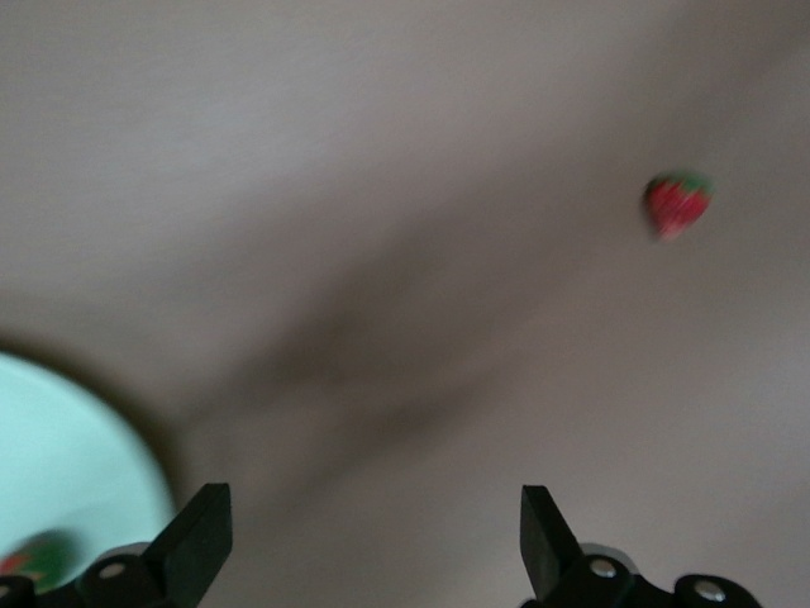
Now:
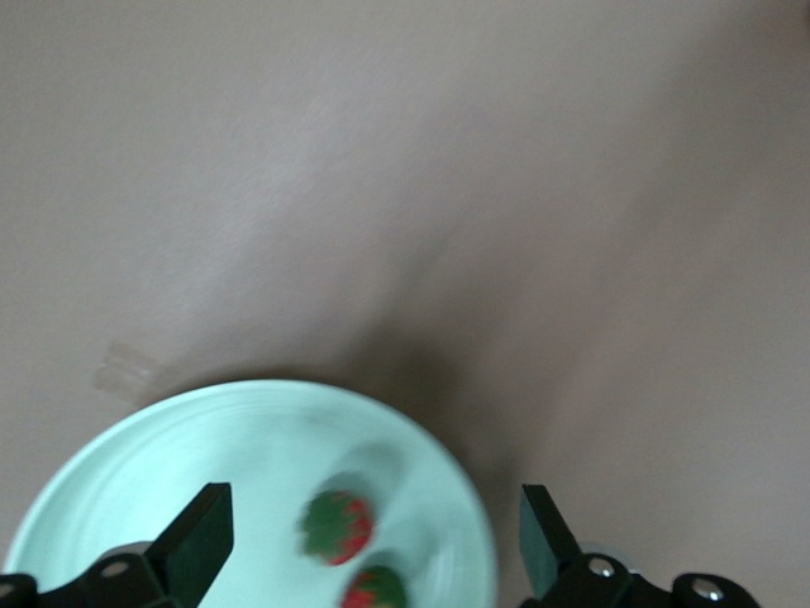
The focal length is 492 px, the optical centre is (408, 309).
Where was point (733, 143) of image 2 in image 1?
[510, 306]
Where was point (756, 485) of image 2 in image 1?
[428, 573]
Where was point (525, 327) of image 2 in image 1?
[279, 387]
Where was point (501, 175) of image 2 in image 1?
[305, 256]
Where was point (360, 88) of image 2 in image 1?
[204, 133]
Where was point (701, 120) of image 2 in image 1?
[491, 278]
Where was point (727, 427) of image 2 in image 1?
[421, 521]
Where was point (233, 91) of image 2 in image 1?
[78, 85]
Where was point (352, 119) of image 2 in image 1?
[186, 157]
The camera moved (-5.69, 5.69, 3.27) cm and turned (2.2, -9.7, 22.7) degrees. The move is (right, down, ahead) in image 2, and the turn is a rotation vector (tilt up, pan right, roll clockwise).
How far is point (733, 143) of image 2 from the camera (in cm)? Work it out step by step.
In image 1: (510, 306)
Lens distortion: small
With the camera's turn undone = (510, 306) rotated by (-2.2, 9.7, -22.7) degrees = (593, 267)
Shift in x = 593 - 733 = -140 px
Pixels from centre = 593 - 408 = 185 px
Depth = (focal length * move right - pixels from centre * move ahead) / shift = (492 * (-5.69) - 185 * 3.27) / (-140) = (-2799.48 - 604.95) / (-140) = -3404.43 / (-140) = 24.3 cm
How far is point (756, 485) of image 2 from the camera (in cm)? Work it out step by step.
In image 1: (428, 573)
Lens distortion: small
With the camera's turn undone = (428, 573) rotated by (-2.2, 9.7, -22.7) degrees = (624, 562)
Shift in x = 624 - 756 = -132 px
Pixels from centre = 624 - 408 = 216 px
Depth = (focal length * move right - pixels from centre * move ahead) / shift = (492 * (-5.69) - 216 * 3.27) / (-132) = (-2799.48 - 706.32) / (-132) = -3505.8 / (-132) = 26.6 cm
